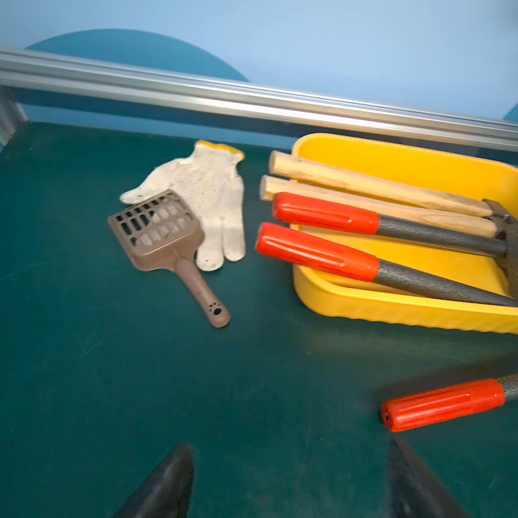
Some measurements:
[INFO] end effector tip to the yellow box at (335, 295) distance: 17.8 cm
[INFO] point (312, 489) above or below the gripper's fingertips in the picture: Below
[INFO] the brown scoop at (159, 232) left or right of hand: Left
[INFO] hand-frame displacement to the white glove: 11.6 cm left; 2.9 cm up; 35.2 cm forward
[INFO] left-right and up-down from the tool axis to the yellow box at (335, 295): 4.3 cm right; 4.2 cm down
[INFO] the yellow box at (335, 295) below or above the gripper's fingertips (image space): Above
